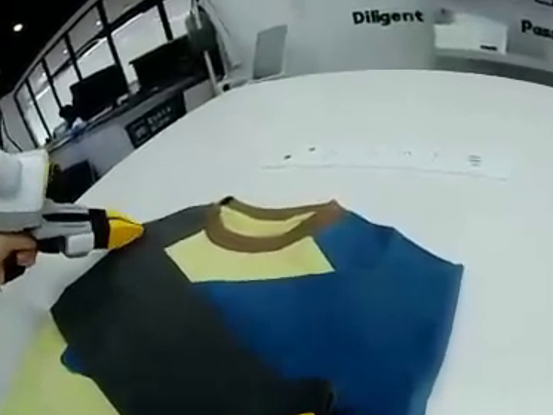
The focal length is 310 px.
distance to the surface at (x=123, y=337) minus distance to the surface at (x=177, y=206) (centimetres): -15.4
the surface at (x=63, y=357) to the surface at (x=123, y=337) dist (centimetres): 8.1
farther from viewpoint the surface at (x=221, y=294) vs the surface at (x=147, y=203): surface at (x=147, y=203)
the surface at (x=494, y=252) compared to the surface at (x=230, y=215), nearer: surface at (x=494, y=252)
